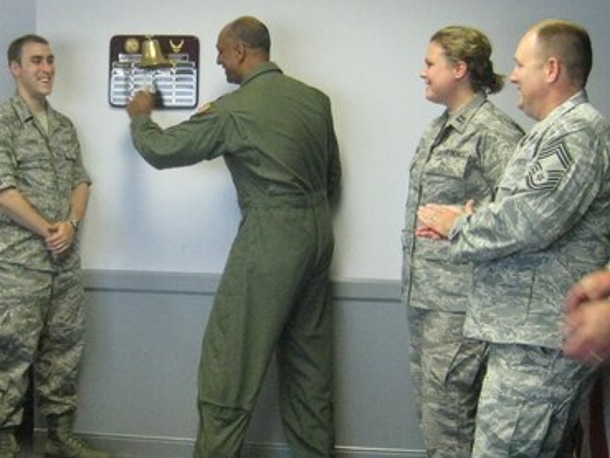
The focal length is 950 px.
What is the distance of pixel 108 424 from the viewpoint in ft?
13.0

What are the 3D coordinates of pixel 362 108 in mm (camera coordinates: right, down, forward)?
(229, -490, 3876)

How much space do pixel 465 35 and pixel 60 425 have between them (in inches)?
84.7

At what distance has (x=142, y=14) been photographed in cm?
389

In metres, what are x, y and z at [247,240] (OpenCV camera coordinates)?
(-0.21, 0.04, 3.45)

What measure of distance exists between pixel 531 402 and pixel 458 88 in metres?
1.13

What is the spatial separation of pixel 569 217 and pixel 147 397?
2.25m

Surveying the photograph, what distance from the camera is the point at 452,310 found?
117 inches

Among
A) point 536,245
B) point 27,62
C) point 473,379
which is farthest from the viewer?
point 27,62

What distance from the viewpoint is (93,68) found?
12.8ft

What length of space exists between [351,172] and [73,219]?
1.13 m

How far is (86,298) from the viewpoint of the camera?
155 inches

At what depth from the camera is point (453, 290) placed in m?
2.96

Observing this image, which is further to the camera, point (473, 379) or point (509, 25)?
point (509, 25)

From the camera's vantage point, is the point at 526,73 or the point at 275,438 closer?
the point at 526,73

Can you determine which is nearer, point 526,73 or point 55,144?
point 526,73

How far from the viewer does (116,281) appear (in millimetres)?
3919

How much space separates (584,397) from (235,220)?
1.83 m

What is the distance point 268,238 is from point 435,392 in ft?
2.73

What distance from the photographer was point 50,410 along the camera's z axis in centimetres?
373

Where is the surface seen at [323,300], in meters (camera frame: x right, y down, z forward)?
(0.06, 0.27, 3.69)

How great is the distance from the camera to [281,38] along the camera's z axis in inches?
152

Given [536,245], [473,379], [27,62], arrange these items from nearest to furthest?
[536,245] < [473,379] < [27,62]
